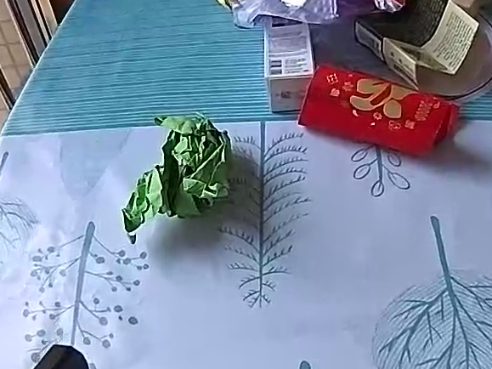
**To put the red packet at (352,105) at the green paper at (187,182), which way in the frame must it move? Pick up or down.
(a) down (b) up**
a

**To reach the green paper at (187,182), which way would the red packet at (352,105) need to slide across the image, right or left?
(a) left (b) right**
a

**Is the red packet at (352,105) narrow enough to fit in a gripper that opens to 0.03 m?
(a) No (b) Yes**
a

